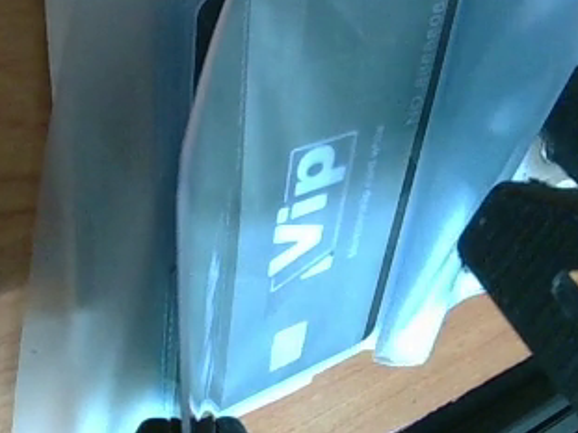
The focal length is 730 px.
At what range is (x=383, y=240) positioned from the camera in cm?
15.3

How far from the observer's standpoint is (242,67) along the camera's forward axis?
0.11 m

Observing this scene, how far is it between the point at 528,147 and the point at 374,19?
0.193 feet

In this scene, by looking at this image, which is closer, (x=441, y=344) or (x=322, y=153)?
(x=322, y=153)

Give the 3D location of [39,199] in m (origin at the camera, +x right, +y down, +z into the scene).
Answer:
(-0.036, -0.002, 0.100)

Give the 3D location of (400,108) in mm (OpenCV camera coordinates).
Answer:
(19, -19, 134)

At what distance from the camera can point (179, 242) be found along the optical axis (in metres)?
0.12

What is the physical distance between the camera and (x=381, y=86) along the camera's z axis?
12.7cm

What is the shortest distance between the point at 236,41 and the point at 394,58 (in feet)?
0.11

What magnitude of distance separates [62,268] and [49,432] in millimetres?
33

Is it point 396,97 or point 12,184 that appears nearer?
point 12,184

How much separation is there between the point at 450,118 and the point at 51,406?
3.61 inches

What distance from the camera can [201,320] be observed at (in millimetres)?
129

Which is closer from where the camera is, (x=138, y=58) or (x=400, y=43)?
(x=138, y=58)

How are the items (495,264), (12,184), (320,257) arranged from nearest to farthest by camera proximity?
(12,184), (495,264), (320,257)

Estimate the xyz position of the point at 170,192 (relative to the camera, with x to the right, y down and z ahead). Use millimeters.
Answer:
(-19, -4, 113)

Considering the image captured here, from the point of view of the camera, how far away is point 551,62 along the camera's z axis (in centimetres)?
15.5

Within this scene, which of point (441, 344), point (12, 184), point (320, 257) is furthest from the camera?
point (441, 344)

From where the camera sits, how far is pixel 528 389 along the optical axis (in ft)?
1.00

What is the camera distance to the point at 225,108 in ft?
0.36

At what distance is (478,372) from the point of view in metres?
0.24

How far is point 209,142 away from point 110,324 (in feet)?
0.11

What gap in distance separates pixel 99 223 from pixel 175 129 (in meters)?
0.02
